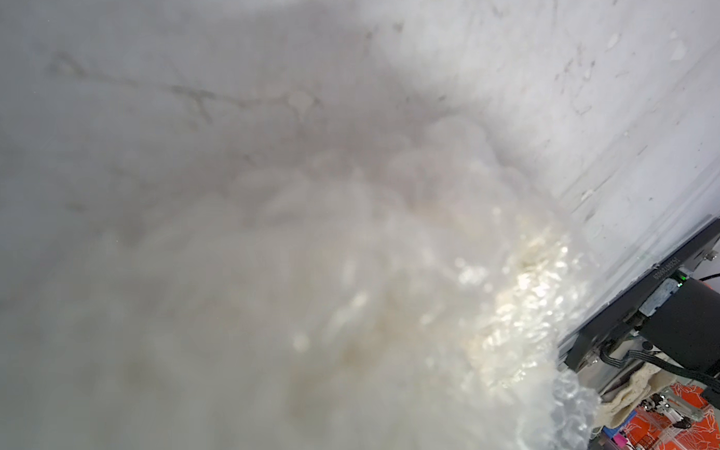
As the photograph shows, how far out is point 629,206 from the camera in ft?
0.493

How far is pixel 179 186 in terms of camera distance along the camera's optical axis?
50 millimetres

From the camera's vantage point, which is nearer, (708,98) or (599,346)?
(708,98)

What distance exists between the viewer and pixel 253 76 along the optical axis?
0.157 ft

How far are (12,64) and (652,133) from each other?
0.158 metres

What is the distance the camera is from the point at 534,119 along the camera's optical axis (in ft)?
0.270

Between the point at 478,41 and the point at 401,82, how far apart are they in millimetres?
17

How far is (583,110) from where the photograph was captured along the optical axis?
0.296 feet

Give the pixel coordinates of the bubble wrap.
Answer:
(493,313)

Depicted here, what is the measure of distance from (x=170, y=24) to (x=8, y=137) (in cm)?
2.1

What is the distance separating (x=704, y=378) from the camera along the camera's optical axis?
27.3cm

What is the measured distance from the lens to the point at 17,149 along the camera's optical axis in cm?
4.0

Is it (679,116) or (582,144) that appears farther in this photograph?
(679,116)

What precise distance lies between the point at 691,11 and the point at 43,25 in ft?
0.439

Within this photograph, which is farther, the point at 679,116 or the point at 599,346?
the point at 599,346

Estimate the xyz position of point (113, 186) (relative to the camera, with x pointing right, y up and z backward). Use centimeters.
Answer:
(-3.2, 0.5, -4.7)

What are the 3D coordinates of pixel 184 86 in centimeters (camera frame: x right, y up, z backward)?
(-2.2, 1.6, -4.5)

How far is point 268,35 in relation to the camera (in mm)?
46
